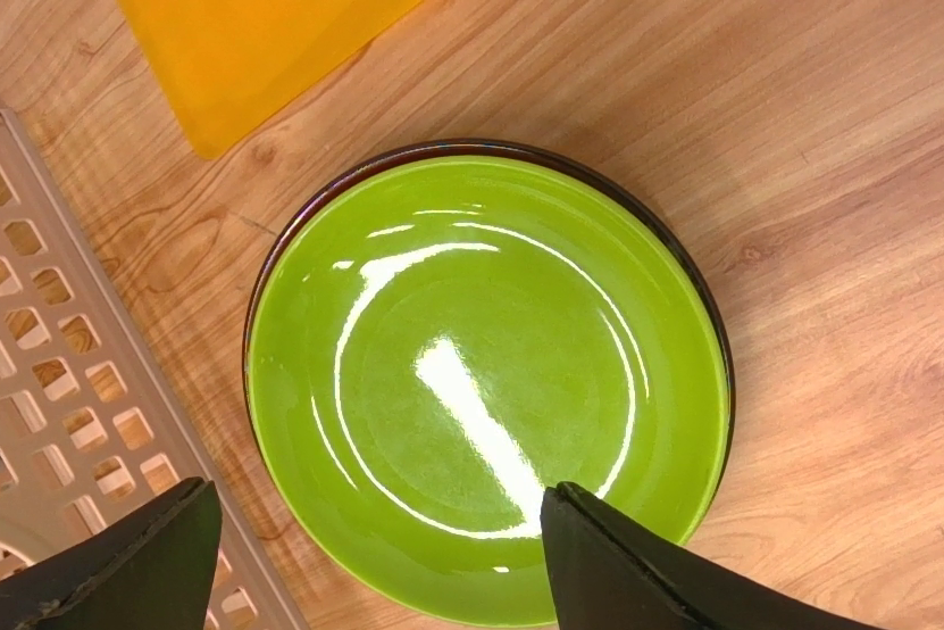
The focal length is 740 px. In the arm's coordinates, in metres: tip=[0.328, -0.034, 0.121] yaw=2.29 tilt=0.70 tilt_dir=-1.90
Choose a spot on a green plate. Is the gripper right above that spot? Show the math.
Green plate: pixel (485, 342)
Going straight down, the gripper lands at: (496, 378)
Offset right in the picture: about -0.004 m
Offset up in the picture: about 0.011 m
Picture right, in the arm's axes = (cos(yaw), sin(yaw)) = (cos(2.29), sin(2.29)) = (-0.659, 0.752)
Picture up, in the arm's axes = (-sin(yaw), cos(yaw)) = (-0.752, -0.659)
Move = offset right * picture right + offset up * picture up = -0.004 * (-0.659, 0.752) + 0.011 * (-0.752, -0.659) = (-0.006, -0.010) m
Goal = tip + move = (0.328, -0.034) + (-0.006, -0.010) = (0.322, -0.044) m
Length of the move = sqrt((-0.006)^2 + (-0.010)^2) = 0.012 m
Lined up (within 0.02 m)? 0.012 < 0.02, so yes
